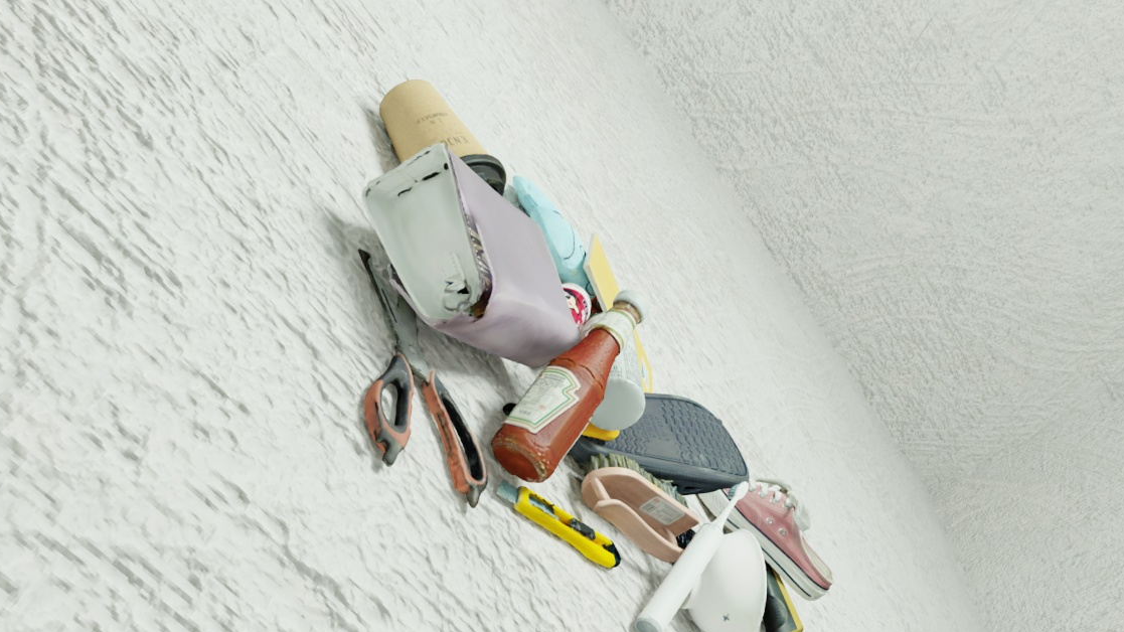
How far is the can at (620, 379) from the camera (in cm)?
90.8
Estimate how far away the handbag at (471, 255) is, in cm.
78.6
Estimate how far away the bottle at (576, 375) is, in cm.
80.4
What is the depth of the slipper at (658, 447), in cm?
98.0
